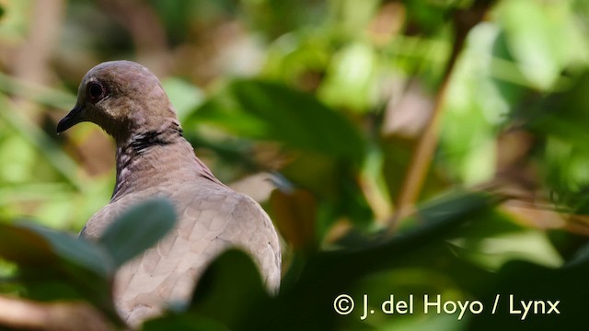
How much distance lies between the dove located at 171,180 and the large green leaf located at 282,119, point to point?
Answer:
2.4 in
